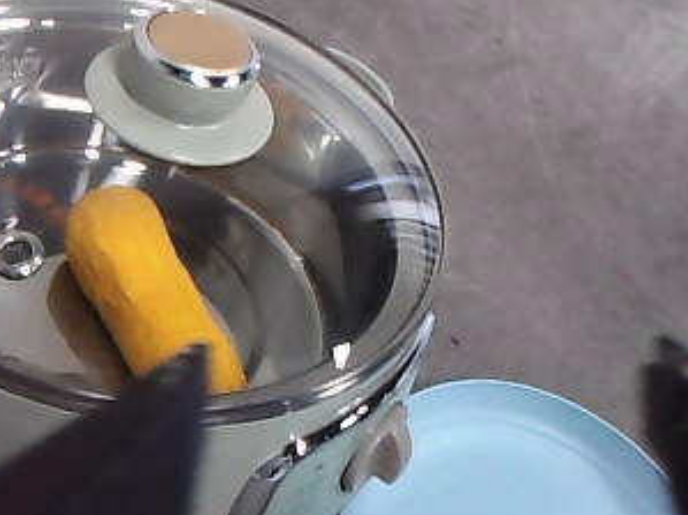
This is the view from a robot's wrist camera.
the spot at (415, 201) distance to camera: 0.459 meters
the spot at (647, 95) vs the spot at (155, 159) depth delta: 0.483 meters
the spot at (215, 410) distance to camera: 0.338 meters
